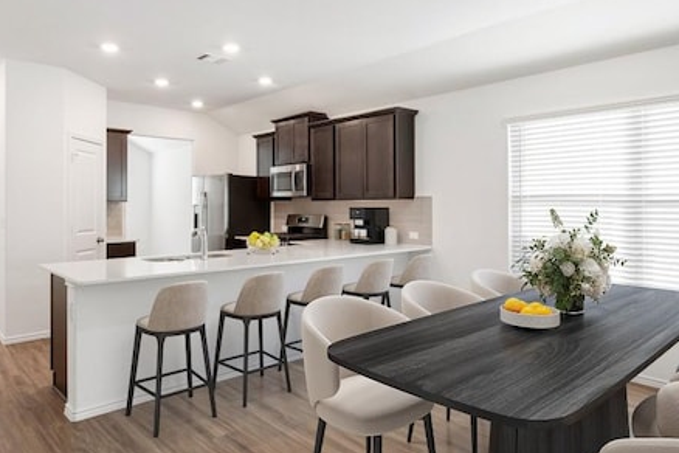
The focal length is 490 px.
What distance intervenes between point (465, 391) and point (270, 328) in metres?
2.97

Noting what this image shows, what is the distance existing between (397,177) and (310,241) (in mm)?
1551

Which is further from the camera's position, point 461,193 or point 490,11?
point 461,193

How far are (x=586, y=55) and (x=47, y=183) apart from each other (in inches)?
202

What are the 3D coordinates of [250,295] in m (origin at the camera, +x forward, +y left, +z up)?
(3.40, 0.62, -0.47)

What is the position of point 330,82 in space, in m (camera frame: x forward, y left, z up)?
(5.37, 0.10, 1.61)

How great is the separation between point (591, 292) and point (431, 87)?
3.26 metres

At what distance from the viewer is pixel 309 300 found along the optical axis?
12.5 ft

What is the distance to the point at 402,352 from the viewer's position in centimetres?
189

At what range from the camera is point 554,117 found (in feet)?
14.3

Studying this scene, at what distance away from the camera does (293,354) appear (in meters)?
4.41

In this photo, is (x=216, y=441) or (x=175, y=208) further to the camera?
(x=175, y=208)

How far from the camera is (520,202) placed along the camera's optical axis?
470cm

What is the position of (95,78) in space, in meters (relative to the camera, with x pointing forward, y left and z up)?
(5.17, 2.65, 1.61)

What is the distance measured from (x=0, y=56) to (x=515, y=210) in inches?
198

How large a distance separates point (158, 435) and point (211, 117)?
5334mm

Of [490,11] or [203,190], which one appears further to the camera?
[203,190]

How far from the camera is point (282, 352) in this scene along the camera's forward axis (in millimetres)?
3868

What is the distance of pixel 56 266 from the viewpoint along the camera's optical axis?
3.54 meters

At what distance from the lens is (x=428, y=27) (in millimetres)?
3674

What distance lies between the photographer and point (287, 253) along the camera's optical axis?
452 centimetres

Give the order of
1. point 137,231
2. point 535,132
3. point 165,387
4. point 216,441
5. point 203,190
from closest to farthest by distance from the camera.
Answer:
point 216,441 < point 165,387 < point 535,132 < point 203,190 < point 137,231

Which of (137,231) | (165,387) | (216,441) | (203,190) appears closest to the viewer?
(216,441)
